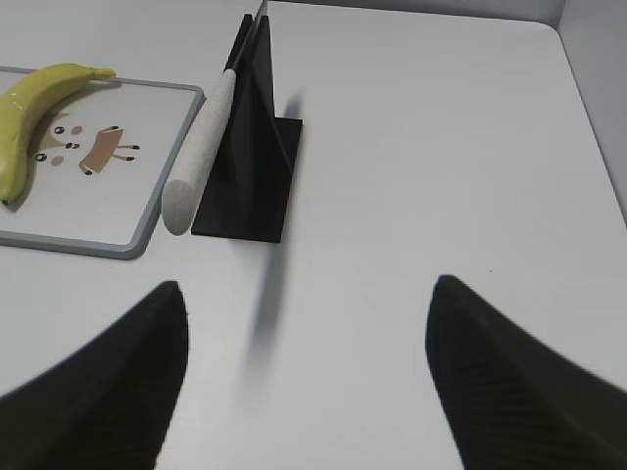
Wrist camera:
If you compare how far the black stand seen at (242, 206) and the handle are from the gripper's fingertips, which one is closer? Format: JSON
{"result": "handle"}
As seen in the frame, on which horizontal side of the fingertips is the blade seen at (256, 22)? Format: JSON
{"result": "left"}
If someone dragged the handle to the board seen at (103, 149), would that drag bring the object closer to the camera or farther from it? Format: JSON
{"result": "farther"}
